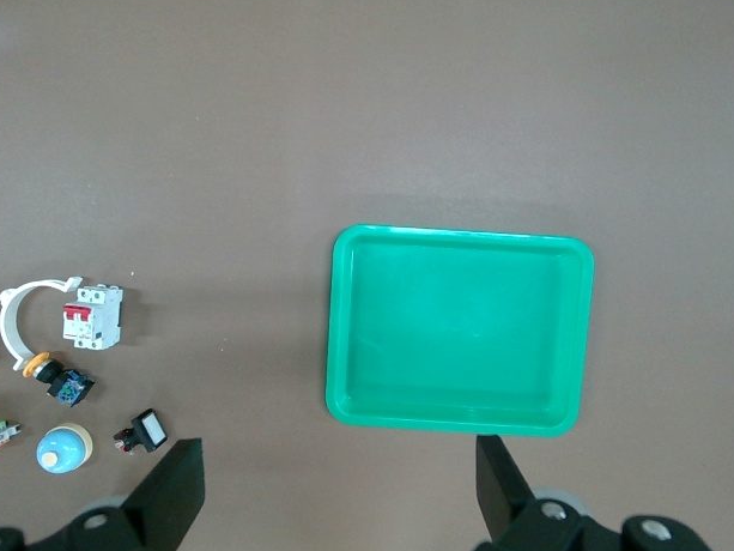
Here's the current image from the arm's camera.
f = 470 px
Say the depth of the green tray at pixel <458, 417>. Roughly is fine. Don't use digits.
Six hundred sixteen millimetres
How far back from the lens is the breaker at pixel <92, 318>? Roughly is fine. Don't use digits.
Five hundred sixty-seven millimetres
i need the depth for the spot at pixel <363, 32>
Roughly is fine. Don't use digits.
Five hundred eighty-eight millimetres
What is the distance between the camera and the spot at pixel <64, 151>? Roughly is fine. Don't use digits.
Six hundred twelve millimetres
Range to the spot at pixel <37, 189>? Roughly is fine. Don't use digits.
Six hundred eighteen millimetres
